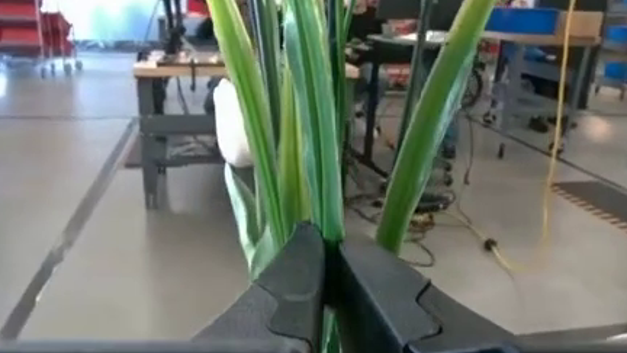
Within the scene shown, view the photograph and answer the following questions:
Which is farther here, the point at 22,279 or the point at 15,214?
the point at 15,214

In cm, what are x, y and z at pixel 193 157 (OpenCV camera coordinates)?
(-71.2, -11.3, 275.1)

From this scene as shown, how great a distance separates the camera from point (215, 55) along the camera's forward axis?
2.620m

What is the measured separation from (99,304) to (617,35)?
640.0 centimetres

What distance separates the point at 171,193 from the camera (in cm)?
286.8

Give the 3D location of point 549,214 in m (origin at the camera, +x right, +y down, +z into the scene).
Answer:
(1.409, 0.223, 2.902)

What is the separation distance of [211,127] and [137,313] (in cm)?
113.1

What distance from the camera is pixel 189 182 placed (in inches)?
120.38

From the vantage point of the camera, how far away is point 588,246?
2.545 metres

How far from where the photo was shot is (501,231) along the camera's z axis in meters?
2.670

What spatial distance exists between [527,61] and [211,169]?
2.873 m

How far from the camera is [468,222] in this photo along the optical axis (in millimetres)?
2751

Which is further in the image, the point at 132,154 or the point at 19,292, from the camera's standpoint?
the point at 132,154

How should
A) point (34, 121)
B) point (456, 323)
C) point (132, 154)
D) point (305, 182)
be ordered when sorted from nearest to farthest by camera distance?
point (456, 323)
point (305, 182)
point (132, 154)
point (34, 121)

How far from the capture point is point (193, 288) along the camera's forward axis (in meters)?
1.991

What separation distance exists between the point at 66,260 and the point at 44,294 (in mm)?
260

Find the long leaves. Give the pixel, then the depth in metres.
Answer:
(296, 114), 0.109 metres

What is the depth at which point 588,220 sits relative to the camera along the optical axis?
9.287 feet
